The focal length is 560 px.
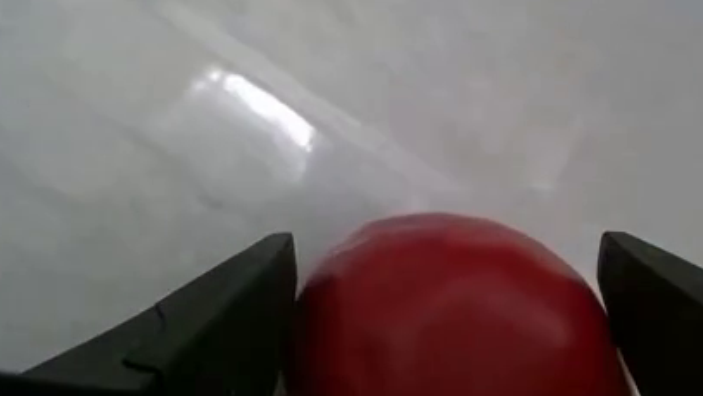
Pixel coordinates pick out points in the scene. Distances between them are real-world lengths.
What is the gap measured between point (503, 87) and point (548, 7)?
1.14 inches

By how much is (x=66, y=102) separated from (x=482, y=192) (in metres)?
0.11

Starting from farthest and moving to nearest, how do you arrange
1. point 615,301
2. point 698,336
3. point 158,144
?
1. point 158,144
2. point 615,301
3. point 698,336

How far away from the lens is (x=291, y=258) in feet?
0.34

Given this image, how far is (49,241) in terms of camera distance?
0.14 metres

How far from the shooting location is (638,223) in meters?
0.15

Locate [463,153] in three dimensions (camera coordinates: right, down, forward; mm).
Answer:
(31, -12, 152)

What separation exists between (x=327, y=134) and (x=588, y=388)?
0.294ft

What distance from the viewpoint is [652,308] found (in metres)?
0.09

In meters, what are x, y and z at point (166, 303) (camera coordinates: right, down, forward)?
(-0.025, 0.014, 0.079)

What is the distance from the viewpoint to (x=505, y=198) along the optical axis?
15.2 centimetres

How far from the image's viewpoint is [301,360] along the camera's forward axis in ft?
0.32

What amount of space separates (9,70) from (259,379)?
0.11 metres

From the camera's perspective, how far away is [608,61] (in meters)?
0.16

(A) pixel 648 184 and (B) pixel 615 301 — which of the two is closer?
(B) pixel 615 301

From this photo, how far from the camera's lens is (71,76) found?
146mm

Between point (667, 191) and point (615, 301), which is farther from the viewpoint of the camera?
point (667, 191)
